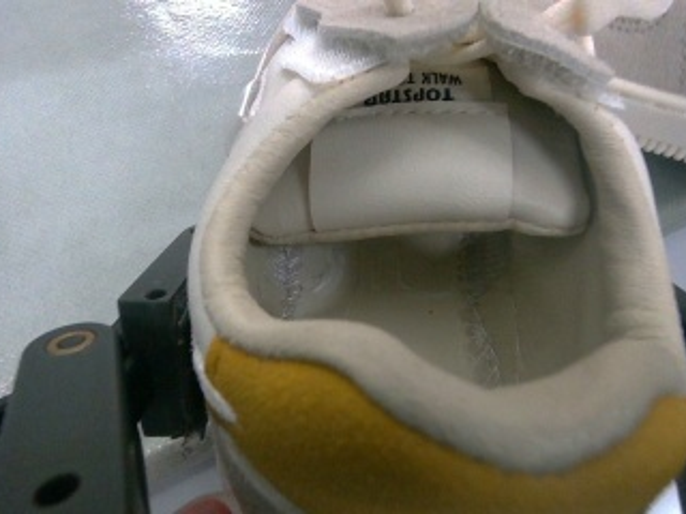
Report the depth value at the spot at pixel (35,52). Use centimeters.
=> Roughly 15 cm.
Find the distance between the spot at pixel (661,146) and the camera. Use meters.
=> 0.13 m, roughly.
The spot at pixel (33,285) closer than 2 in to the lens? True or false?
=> false
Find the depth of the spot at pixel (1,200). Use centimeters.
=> I'd say 13 cm.
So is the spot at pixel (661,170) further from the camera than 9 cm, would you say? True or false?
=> true
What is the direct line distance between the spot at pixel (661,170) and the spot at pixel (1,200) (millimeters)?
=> Somewhere around 197 mm.
